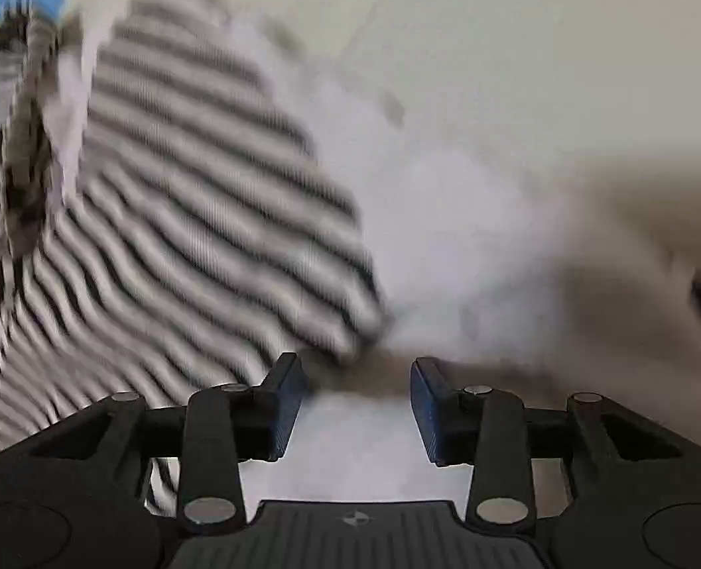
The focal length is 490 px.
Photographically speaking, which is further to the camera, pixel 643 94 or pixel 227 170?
pixel 227 170

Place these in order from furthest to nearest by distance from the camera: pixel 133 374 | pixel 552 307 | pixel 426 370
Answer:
pixel 133 374, pixel 552 307, pixel 426 370

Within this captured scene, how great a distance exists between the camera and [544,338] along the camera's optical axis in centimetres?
14.6

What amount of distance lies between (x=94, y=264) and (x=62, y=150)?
11.6 cm

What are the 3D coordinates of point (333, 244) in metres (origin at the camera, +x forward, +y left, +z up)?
(0.186, 0.006, 0.015)

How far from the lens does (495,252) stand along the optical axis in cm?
15.6

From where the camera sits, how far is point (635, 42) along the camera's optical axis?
142mm

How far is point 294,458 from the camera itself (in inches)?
7.60

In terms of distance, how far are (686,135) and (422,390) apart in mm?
124

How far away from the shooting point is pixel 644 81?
14.1cm

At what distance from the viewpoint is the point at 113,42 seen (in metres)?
0.223

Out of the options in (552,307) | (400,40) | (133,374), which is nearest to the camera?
(552,307)

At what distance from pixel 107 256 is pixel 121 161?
0.049 metres

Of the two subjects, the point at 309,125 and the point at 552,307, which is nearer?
the point at 552,307

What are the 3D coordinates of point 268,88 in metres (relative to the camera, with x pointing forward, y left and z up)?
(0.202, 0.036, 0.085)

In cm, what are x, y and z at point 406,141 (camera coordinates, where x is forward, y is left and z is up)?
(17.9, -2.1, 5.4)

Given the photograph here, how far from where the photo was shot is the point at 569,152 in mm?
152

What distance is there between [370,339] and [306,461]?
0.059m

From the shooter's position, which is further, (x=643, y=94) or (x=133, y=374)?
(x=133, y=374)

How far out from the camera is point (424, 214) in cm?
17.2

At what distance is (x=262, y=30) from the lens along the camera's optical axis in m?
0.211

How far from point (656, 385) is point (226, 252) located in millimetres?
169

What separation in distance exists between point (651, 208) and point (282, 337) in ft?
0.473
